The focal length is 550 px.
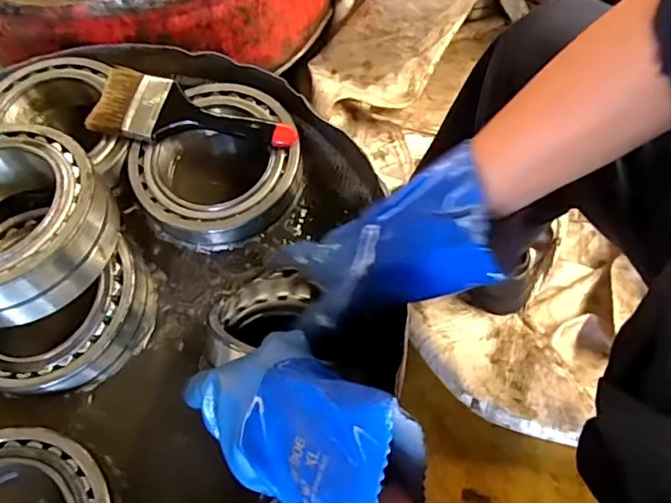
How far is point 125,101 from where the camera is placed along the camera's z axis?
21.11 inches

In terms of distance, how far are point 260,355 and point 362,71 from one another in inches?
24.56

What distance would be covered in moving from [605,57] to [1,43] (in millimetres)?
669

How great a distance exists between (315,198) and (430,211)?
0.662 feet

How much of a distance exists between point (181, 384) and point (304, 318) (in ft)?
0.432

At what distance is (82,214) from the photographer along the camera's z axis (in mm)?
438

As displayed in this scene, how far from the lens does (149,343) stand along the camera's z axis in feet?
1.667

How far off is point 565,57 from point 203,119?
0.332 metres

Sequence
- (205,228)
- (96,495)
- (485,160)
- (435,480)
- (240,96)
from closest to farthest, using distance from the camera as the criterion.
1. (485,160)
2. (96,495)
3. (205,228)
4. (240,96)
5. (435,480)

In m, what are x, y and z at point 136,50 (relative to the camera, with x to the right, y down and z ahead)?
(-0.214, -0.215, 0.594)

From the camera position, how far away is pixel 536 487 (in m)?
0.755

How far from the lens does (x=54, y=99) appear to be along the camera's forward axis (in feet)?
1.946

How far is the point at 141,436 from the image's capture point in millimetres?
470

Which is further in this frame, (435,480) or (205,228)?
(435,480)

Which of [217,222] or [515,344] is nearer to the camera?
[217,222]

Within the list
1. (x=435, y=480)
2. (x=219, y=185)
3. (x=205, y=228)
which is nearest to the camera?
(x=205, y=228)

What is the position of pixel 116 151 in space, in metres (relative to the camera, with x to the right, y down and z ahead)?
(-0.213, -0.097, 0.539)

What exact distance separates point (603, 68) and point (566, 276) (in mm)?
592

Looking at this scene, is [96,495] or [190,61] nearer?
[96,495]

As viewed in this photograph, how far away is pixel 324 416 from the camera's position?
327 millimetres

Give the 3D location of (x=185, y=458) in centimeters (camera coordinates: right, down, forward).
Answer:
(-12.5, 17.3, 46.4)

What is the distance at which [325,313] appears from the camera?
430 mm

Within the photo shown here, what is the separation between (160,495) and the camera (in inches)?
17.70
